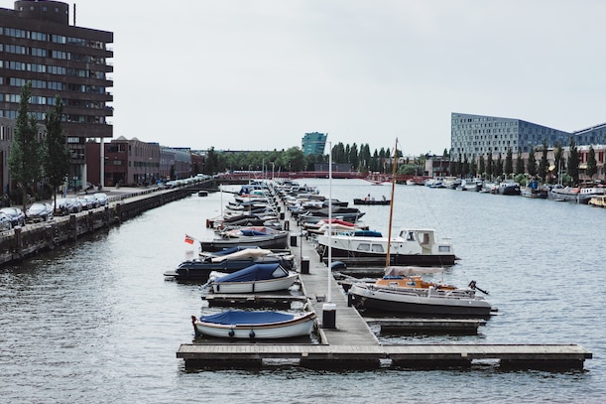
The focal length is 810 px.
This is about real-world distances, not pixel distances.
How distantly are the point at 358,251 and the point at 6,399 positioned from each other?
46.1 meters

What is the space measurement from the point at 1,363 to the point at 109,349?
572 centimetres

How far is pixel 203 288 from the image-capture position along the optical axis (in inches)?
2277

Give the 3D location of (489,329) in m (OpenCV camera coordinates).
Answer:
(11.66, 7.94, 50.80)

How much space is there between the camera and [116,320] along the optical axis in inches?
2040

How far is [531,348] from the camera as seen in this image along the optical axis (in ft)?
133

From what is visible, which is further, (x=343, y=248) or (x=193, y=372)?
(x=343, y=248)

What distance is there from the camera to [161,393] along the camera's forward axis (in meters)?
36.4

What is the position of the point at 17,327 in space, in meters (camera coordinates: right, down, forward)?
(-17.17, 7.52, 48.81)

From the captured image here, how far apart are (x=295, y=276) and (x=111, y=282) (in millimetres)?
17066

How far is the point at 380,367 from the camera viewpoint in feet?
129

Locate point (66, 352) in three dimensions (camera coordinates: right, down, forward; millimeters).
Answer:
(-12602, 8051, 43346)

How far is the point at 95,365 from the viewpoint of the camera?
135 feet

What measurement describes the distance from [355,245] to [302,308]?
23.5 metres

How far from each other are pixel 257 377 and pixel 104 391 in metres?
6.99

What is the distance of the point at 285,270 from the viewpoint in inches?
2382

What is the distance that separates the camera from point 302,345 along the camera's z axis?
3966cm

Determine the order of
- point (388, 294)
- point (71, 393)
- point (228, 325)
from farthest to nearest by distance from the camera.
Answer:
point (388, 294) > point (228, 325) > point (71, 393)

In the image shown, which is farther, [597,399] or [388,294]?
[388,294]

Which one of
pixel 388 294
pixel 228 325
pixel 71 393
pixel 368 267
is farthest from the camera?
pixel 368 267

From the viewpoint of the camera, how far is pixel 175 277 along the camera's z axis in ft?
221

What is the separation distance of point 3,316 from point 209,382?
67.9 ft

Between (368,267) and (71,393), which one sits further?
(368,267)
